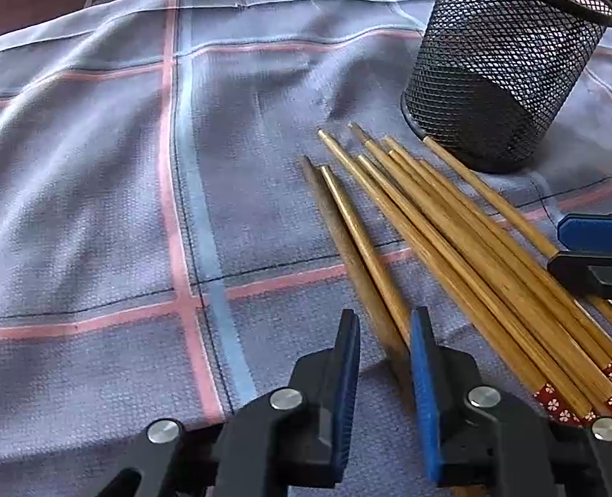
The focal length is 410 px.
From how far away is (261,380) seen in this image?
0.12m

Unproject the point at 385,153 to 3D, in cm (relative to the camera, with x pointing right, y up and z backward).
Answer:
(3.6, 4.4, -18.1)

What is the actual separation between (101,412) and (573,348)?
0.17 metres

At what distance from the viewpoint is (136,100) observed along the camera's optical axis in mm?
188

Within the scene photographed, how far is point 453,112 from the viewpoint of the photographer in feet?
0.56

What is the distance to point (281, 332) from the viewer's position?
134mm

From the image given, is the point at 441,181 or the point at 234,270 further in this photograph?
the point at 441,181

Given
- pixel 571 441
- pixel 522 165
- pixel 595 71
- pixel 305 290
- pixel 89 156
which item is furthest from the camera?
pixel 595 71

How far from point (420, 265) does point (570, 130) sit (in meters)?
0.16

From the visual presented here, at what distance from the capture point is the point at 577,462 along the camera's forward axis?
5.9 centimetres

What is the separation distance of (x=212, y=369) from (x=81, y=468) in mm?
58

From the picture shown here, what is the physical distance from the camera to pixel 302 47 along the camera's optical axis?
0.736ft

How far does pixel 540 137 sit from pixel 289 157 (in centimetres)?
12.5

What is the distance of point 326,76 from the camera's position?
21.0 centimetres

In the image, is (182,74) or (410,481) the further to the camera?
(182,74)

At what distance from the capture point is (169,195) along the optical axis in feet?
0.52

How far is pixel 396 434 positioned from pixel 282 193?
0.10m

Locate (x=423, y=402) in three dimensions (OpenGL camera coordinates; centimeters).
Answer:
(2.6, -3.6, -8.6)

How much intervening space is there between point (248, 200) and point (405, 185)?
6.7cm

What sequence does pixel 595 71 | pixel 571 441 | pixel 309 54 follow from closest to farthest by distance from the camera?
pixel 571 441 < pixel 309 54 < pixel 595 71

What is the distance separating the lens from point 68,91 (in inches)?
7.34

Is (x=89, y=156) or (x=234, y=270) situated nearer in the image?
(x=234, y=270)

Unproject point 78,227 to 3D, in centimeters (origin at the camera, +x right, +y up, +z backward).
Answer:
(-9.3, 0.6, -14.6)
